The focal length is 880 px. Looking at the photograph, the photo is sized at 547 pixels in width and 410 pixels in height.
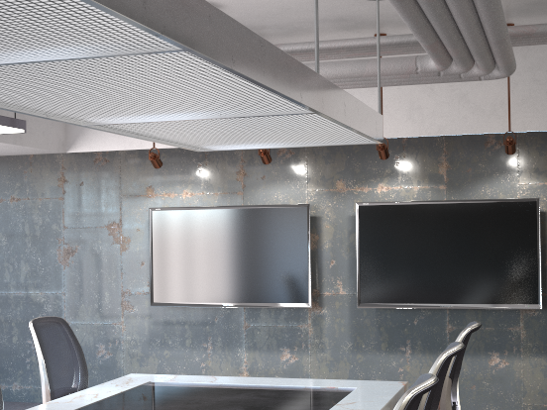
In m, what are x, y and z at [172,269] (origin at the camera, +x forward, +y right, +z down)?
(8.48, -0.96, 0.62)

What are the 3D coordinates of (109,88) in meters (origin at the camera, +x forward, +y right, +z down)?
(3.77, -0.69, -0.49)

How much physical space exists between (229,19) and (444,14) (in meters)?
1.73

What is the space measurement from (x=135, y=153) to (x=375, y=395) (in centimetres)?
455

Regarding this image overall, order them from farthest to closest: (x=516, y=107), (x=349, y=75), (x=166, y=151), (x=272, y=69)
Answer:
1. (x=166, y=151)
2. (x=516, y=107)
3. (x=349, y=75)
4. (x=272, y=69)

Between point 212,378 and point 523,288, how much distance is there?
3118mm

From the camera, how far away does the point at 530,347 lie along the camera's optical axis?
7.55m

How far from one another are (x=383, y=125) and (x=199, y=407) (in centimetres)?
397

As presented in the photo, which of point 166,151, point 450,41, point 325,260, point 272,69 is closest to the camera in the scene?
point 272,69

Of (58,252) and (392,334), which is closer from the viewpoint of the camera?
(392,334)

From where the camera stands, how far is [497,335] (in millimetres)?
7638

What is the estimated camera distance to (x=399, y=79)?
6.49 meters

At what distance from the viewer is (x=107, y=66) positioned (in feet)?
10.8

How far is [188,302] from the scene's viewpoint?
27.6 feet

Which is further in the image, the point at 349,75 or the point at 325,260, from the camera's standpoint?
the point at 325,260

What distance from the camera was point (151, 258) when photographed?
8544mm

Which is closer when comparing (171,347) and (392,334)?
(392,334)

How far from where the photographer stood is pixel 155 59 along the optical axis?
3167 millimetres

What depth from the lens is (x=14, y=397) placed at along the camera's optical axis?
9126 millimetres

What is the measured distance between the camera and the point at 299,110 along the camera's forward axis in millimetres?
4468

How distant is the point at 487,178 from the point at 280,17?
2374mm

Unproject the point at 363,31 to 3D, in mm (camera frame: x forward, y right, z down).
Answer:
(7279, 744, -1439)

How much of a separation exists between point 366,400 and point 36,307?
516 centimetres
